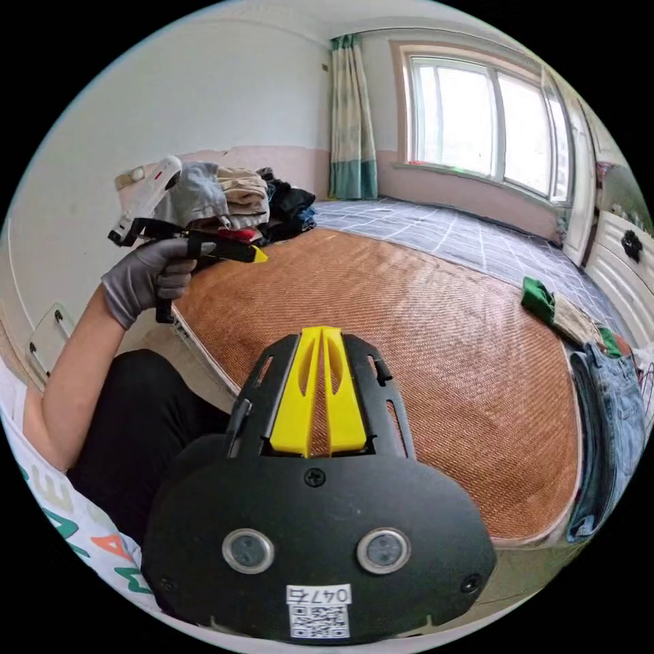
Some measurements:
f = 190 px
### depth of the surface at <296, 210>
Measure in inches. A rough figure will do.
I'd estimate 28 inches.

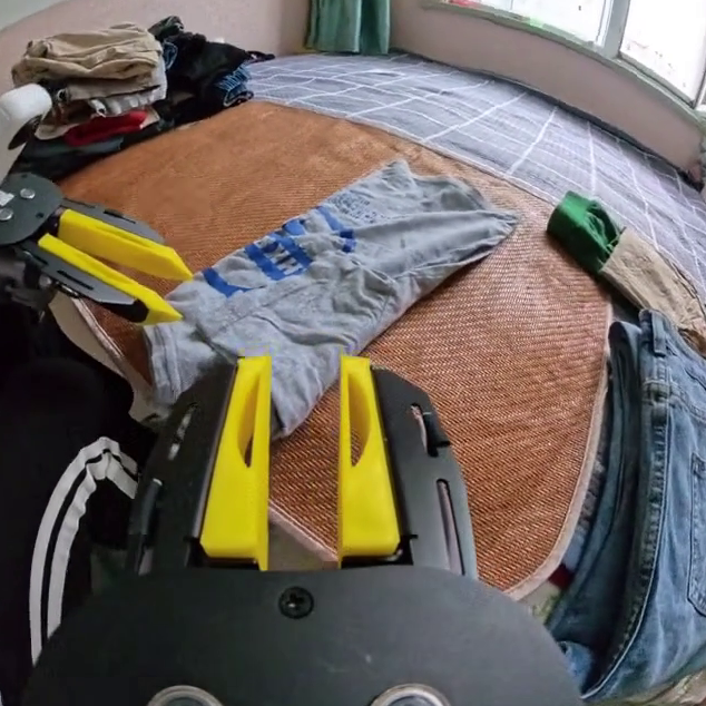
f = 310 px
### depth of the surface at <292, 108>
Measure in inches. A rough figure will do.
I'd estimate 28 inches.

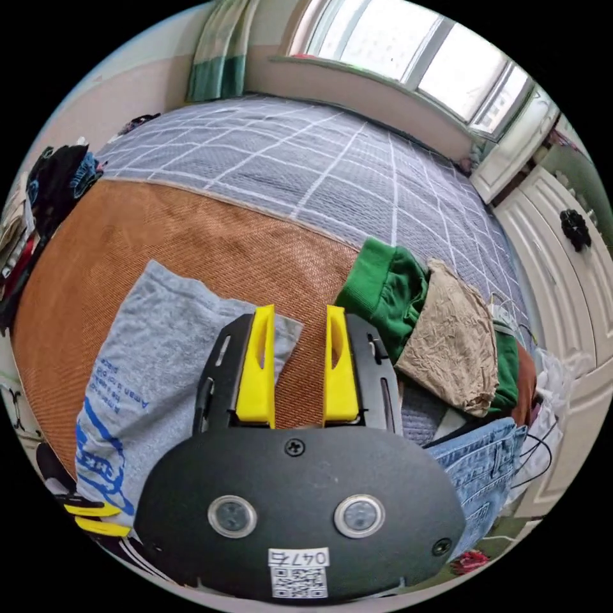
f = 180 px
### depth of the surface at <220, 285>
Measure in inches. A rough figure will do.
I'd estimate 9 inches.

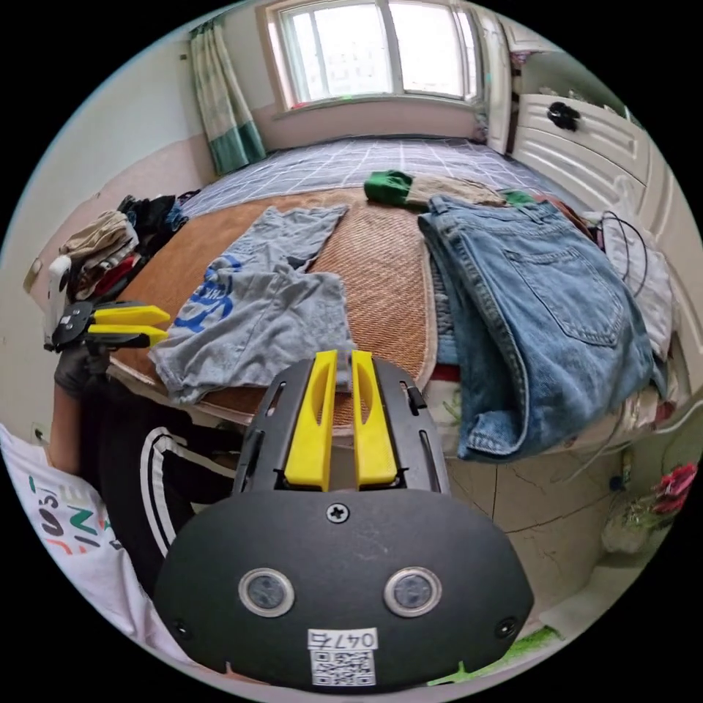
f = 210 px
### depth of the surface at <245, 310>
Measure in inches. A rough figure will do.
I'd estimate 12 inches.

